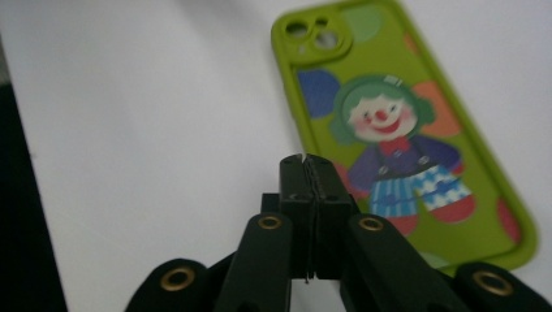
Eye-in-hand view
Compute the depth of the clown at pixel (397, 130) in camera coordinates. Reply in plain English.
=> It's 0.128 m away.
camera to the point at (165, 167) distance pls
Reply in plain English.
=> About 0.144 m.
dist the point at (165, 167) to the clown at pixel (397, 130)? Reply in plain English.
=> Estimated: 0.114 m.
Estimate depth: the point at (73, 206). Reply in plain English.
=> The camera is 0.141 m from the point at (73, 206).
